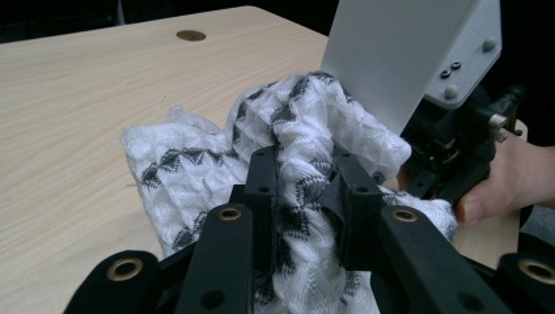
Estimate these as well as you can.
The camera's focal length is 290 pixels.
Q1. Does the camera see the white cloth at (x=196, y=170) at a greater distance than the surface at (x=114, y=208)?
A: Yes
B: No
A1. B

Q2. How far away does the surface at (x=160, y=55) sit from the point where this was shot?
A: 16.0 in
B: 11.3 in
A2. A

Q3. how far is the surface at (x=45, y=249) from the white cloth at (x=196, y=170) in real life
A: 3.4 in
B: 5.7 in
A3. B

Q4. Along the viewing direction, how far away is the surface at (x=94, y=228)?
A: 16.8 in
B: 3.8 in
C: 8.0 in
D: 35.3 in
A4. C

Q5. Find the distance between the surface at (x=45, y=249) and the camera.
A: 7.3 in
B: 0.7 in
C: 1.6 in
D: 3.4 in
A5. A

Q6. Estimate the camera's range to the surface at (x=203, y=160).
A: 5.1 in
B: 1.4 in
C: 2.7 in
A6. A

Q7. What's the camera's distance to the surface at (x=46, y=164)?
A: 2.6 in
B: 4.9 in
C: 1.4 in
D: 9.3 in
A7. D

